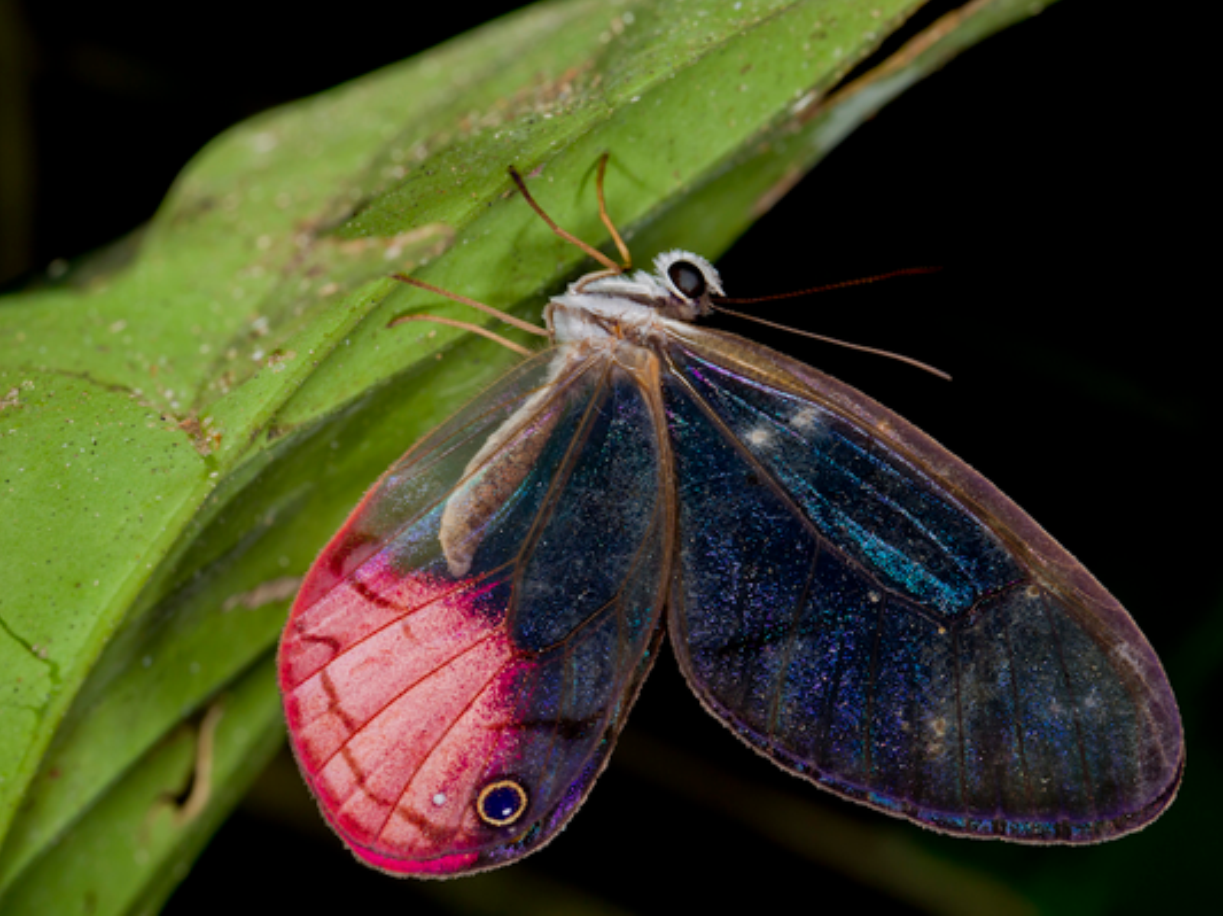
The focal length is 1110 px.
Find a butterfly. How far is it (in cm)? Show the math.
Position in the image: (739, 588)
Opposite edges: (313, 568), (1153, 650)
Size in the image = √((1153 - 313)² + (650 - 568)²) = 844 px
True size ≈ 3.7 cm
Distance from the camera = focal length × true size / size in the image = 1110 × 3.7 / 844 = 4.9 cm
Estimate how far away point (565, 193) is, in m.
0.048
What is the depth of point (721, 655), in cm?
4.9
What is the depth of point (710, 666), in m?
0.049
